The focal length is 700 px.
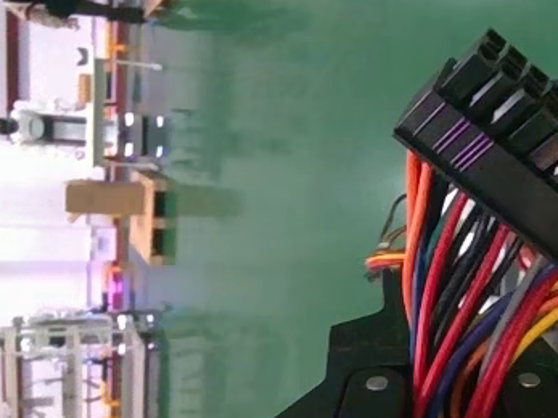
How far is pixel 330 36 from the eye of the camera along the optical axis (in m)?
3.17

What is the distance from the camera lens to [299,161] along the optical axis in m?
3.54

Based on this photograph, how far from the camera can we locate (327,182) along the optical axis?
3292 millimetres

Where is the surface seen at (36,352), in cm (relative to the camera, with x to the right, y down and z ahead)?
(-233.2, 141.5, 702.1)

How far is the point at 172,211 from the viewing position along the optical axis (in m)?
6.09

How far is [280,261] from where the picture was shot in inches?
150.58

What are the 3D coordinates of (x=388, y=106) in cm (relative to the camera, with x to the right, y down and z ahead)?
(43.4, -39.6, 276.2)

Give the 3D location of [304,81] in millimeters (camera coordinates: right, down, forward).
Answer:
(135, -604, 3440)

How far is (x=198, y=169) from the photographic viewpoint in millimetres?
5276

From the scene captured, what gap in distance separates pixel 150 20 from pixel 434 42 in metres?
4.48

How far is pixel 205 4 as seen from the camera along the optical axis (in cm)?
496.1

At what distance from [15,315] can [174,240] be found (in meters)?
2.29

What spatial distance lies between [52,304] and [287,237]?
4.41 meters

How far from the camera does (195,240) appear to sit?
5323 millimetres

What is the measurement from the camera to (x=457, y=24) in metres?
2.31

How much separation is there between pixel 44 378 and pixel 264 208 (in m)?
4.13
